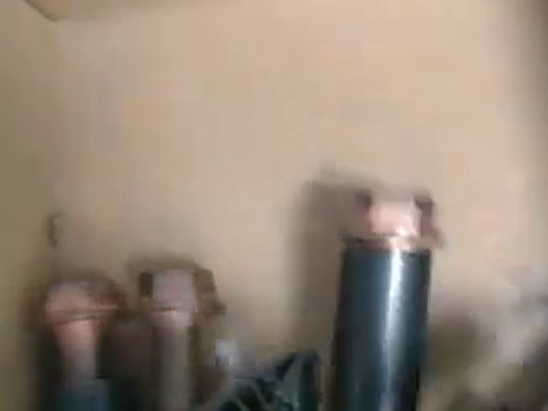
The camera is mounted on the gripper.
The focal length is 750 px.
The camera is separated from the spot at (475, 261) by one hundred sixty-one millimetres.
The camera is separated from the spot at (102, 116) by one hundred ninety-five millimetres.
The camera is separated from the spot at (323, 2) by one hundred eighty-eight millimetres.
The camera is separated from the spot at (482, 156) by one hundred sixty-seven millimetres.
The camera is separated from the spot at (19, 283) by one hundred seventy-nine millimetres.
